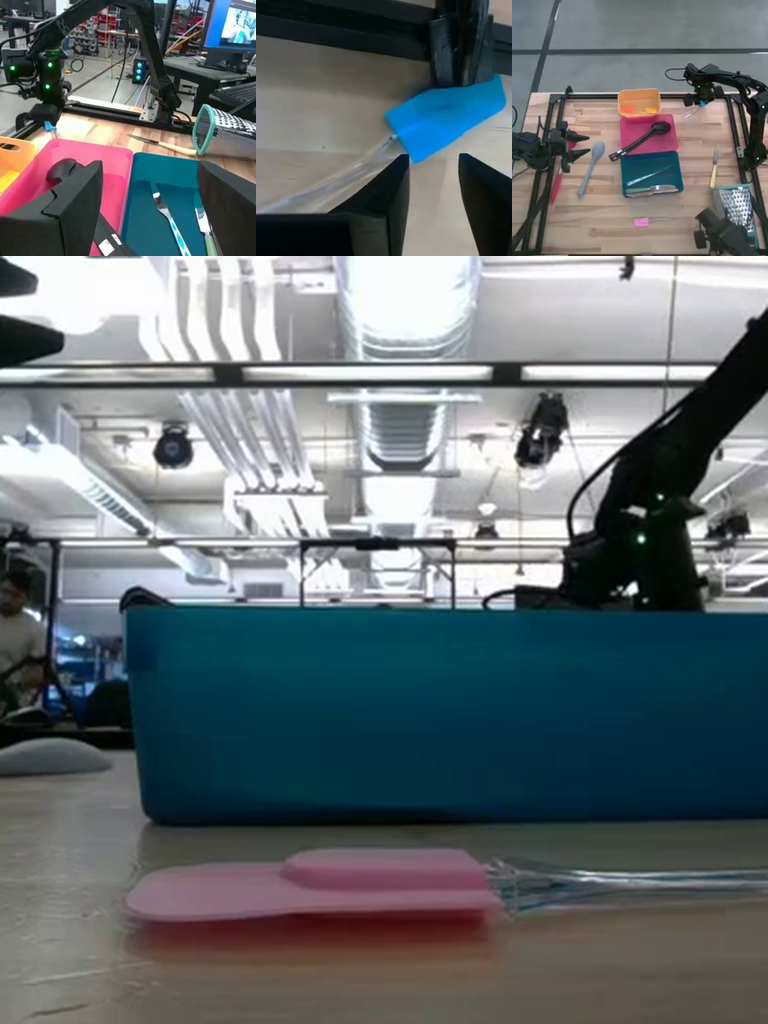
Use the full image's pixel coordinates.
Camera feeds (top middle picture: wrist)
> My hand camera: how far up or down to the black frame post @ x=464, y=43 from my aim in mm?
55mm up
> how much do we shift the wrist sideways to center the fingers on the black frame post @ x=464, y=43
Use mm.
7mm to the right
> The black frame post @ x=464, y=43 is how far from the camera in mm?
84mm
